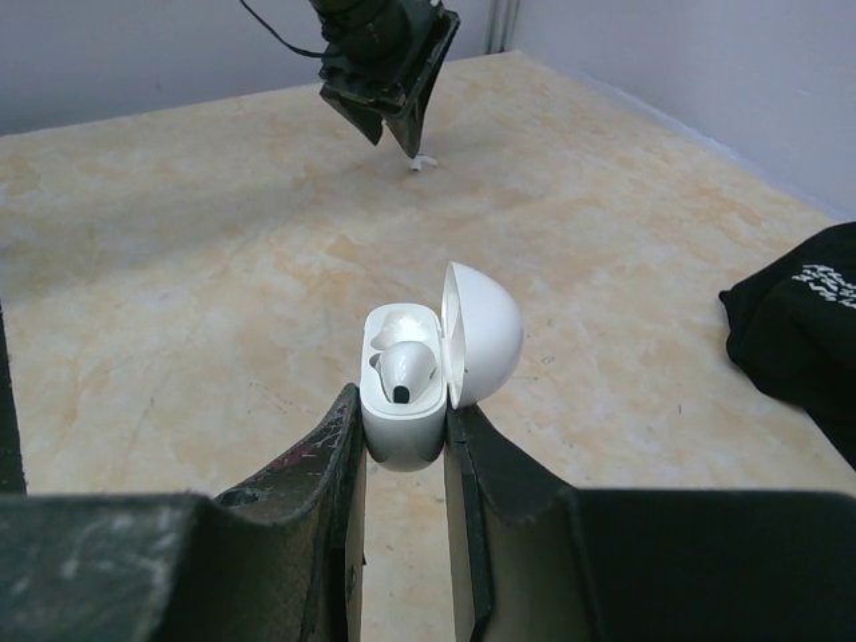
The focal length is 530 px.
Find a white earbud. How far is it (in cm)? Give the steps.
Position in the image: (405, 367)
Opposite edges: (381, 379), (435, 363)
Apparent size = √((435 - 381)² + (379 - 363)²) = 56 px
Physical size ≈ 1.3 cm
Distance = focal length × physical size / apparent size = 530 × 1.3 / 56 = 12.3 cm
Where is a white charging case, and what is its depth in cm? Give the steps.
Position in the image: (474, 340)
Opposite edges: (364, 430), (496, 283)
Apparent size = √((496 - 364)² + (430 - 283)²) = 198 px
Physical size ≈ 4.7 cm
Distance = focal length × physical size / apparent size = 530 × 4.7 / 198 = 12.6 cm
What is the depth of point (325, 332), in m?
0.370
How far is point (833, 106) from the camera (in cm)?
51.2
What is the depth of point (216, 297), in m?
0.387
